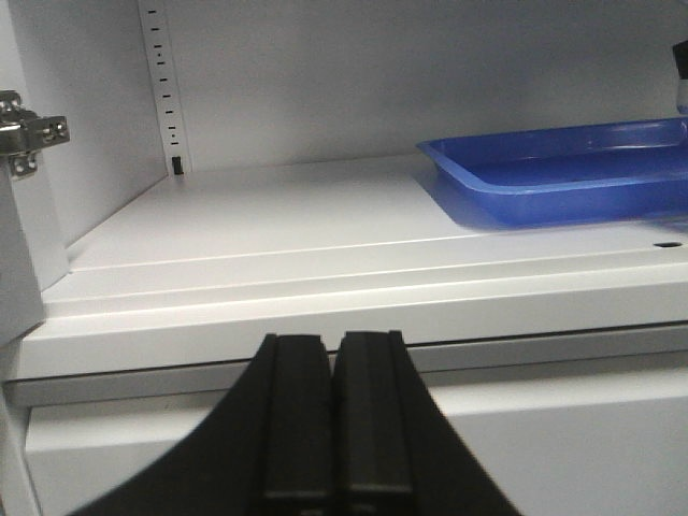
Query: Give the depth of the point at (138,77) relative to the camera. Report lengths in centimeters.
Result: about 61.0 cm
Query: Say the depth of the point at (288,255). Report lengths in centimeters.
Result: about 35.4 cm
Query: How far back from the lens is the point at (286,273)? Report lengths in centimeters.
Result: about 32.2 cm
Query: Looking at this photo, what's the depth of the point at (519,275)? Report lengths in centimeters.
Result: about 30.1 cm
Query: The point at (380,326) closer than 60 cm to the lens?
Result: yep
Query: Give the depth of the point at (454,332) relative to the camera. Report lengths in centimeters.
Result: about 28.4 cm
